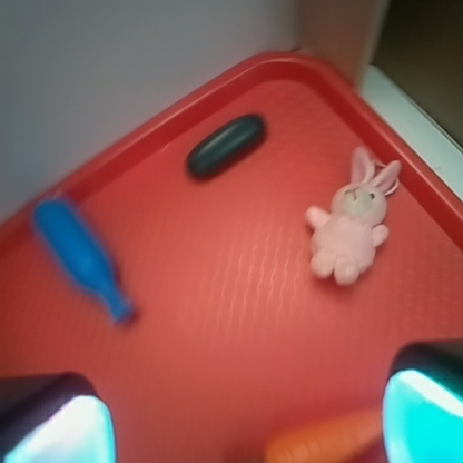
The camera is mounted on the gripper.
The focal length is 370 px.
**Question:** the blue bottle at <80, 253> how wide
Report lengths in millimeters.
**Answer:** Around 30 mm across.

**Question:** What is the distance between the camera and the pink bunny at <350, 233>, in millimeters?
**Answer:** Around 235 mm.

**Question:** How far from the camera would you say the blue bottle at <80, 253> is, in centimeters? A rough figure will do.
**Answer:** It's roughly 26 cm from the lens.

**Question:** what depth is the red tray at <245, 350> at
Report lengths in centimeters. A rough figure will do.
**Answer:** Depth: 26 cm.

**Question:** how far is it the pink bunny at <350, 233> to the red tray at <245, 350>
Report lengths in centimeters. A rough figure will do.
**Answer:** Straight line: 11 cm.

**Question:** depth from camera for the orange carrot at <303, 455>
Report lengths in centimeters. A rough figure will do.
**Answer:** Around 22 cm.

